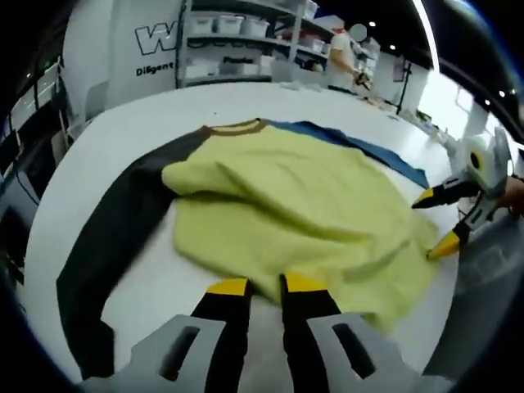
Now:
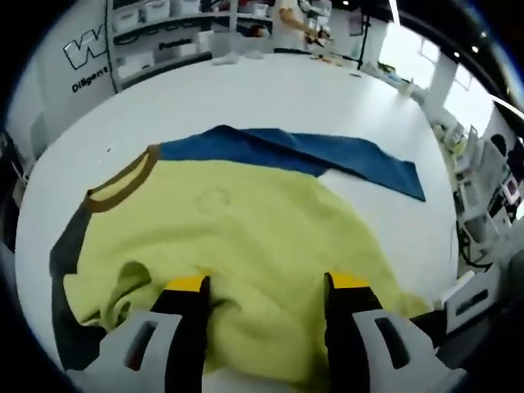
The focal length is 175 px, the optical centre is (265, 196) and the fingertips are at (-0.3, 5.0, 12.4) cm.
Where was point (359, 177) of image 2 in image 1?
[385, 164]
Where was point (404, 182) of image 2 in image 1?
[414, 175]
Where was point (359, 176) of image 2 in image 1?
[385, 164]
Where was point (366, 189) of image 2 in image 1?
[389, 171]
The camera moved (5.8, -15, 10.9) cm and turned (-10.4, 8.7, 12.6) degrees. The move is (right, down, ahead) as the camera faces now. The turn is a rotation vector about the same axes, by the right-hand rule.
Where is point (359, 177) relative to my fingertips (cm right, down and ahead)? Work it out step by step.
In image 1: (385, 164)
Lens distortion: too large to triangulate
Depth ≈ 21.3 cm
Right of the camera ≈ 12.8 cm
Down from the camera ≈ -2.6 cm
Offset = (right, down, depth) - fingertips = (12.8, -2.6, 21.3) - (-0.3, 5.0, 12.4) = (13.1, -7.6, 8.9) cm
Between the fingers? no
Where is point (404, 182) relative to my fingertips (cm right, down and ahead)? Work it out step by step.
In image 1: (414, 175)
Lens distortion: too large to triangulate
Depth ≈ 21.7 cm
Right of the camera ≈ 22.6 cm
Down from the camera ≈ -2.3 cm
Offset = (right, down, depth) - fingertips = (22.6, -2.3, 21.7) - (-0.3, 5.0, 12.4) = (22.9, -7.3, 9.3) cm
Between the fingers? no
